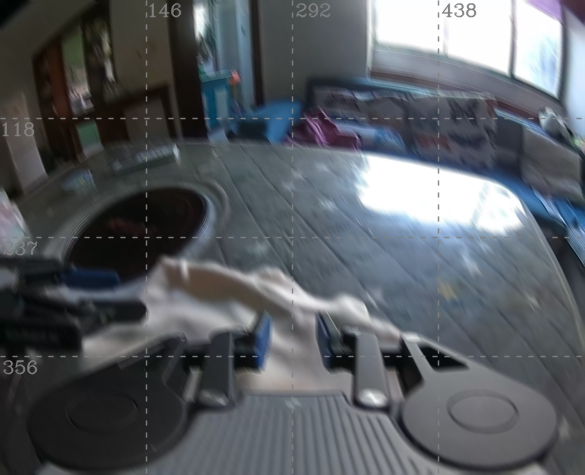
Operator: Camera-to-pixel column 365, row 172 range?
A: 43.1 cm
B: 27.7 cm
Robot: A
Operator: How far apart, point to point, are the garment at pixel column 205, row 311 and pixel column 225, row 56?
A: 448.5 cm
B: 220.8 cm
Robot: A
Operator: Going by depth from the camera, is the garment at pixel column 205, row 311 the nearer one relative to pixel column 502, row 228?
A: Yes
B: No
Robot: A
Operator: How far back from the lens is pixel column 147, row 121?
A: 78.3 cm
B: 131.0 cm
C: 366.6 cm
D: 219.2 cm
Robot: D
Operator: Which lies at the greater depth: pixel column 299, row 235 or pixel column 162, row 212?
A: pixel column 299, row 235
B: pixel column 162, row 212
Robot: B
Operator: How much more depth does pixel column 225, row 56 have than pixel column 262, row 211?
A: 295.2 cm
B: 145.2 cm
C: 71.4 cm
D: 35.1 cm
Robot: A
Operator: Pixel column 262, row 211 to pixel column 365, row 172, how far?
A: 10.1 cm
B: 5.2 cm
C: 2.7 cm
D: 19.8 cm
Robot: D
